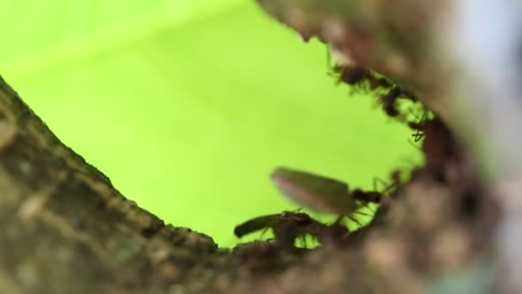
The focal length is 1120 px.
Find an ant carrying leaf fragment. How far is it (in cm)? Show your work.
Location: (322, 192)
Opposite edges: (271, 179), (379, 202)
Apparent size = √((379 - 271)² + (202 - 179)²) = 110 px
Physical size ≈ 1.7 cm
Distance = focal length × physical size / apparent size = 1120 × 1.7 / 110 = 17.3 cm
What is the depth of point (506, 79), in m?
0.140
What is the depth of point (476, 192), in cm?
14.6
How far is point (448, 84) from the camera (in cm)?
14.5
